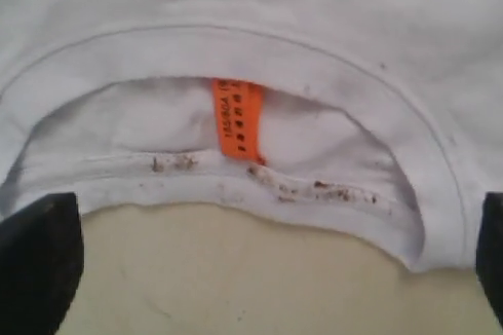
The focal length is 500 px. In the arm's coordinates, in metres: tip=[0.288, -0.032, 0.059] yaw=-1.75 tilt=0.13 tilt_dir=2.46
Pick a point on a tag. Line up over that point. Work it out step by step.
Tag: at (239, 120)
Spot straight below the gripper: (294, 91)
Gap right in the image ≈ -0.021 m
Gap up in the image ≈ -0.010 m
Image right, in the arm's axes = (cos(yaw), sin(yaw)) = (cos(-1.75), sin(-1.75)) = (-0.178, -0.984)
Image up, in the arm's axes = (-sin(yaw), cos(yaw)) = (0.984, -0.178)
Move = gap right * image right + gap up * image up = -0.021 * (-0.178, -0.984) + (-0.010) * (0.984, -0.178) = (-0.006, 0.022) m
Goal = tip + move = (0.288, -0.032) + (-0.006, 0.022) = (0.282, -0.010) m
Length of the move = sqrt((-0.006)^2 + 0.022^2) = 0.023 m
Lined up before moving (within 0.02 m)? 0.023 >= 0.02, so no
